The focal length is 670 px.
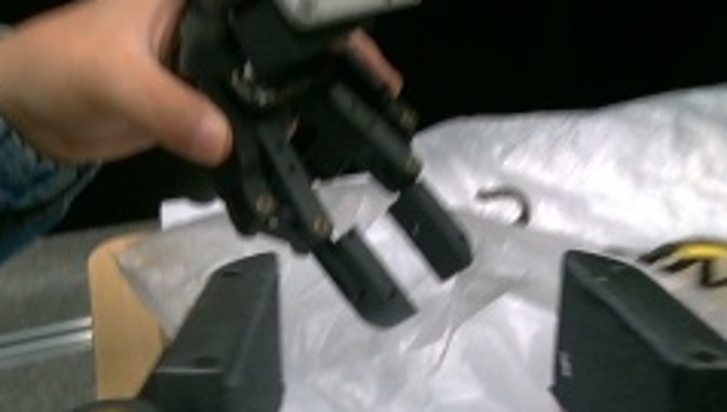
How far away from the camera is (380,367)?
14.31 inches

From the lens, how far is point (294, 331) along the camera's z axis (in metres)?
0.39

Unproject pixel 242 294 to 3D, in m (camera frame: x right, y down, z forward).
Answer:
(-0.016, 0.012, 0.090)

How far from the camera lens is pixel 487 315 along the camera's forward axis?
377 millimetres

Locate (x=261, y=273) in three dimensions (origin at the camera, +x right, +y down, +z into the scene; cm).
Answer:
(-1.5, 1.0, 9.8)

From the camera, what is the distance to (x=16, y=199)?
287mm

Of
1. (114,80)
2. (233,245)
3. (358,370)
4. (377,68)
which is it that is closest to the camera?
(114,80)

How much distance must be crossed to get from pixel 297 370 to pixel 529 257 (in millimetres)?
154

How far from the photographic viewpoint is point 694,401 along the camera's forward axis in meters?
0.07

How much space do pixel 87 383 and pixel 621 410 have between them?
1321mm

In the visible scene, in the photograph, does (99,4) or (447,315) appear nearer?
(99,4)

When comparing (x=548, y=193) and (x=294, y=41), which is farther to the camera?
(x=548, y=193)

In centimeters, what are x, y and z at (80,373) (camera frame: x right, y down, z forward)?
(-54.3, 32.3, 125.0)

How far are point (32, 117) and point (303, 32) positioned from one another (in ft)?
0.39

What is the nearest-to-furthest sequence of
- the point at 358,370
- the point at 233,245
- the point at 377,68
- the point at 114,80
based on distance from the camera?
the point at 114,80
the point at 377,68
the point at 358,370
the point at 233,245

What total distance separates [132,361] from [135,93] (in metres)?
0.21

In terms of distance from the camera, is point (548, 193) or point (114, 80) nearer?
point (114, 80)

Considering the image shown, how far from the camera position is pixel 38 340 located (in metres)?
1.32

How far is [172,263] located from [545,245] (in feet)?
0.79

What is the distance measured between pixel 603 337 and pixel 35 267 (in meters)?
1.63

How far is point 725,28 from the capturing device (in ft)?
4.70

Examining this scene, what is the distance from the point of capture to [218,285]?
9.3cm

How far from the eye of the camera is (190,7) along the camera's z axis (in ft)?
0.78
